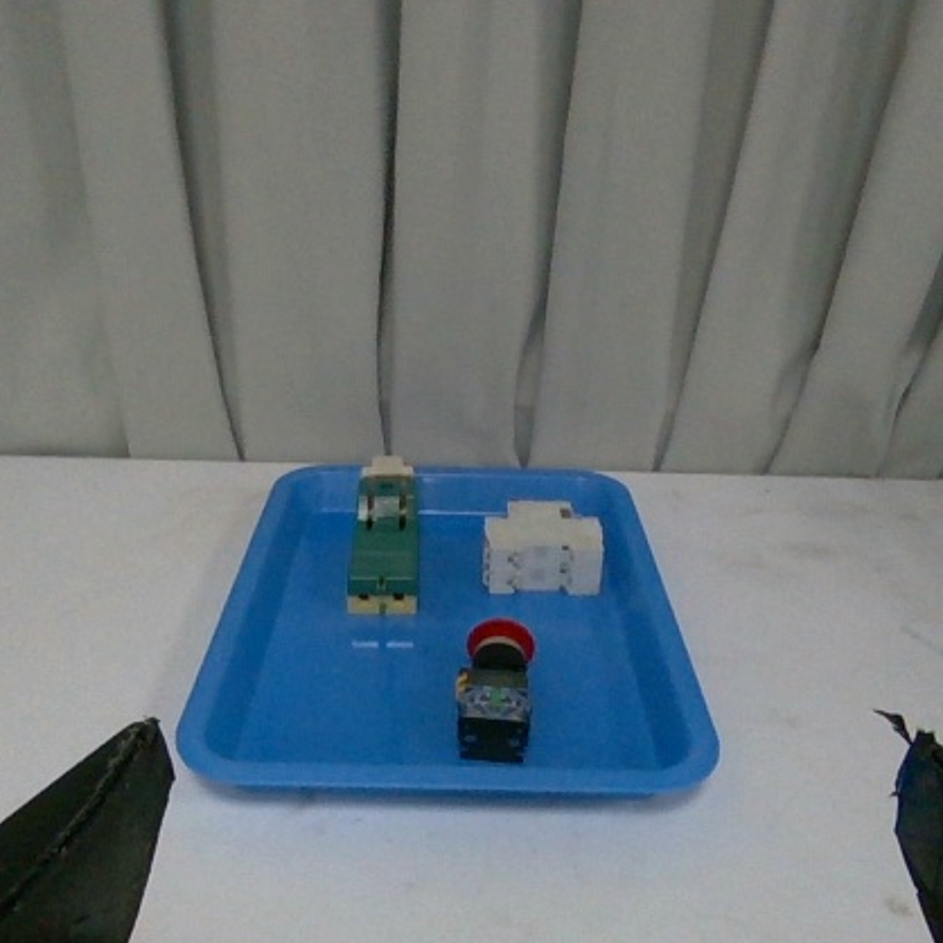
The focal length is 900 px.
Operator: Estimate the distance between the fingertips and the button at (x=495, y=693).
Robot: The fingertips are 359 mm from the button at (x=495, y=693).
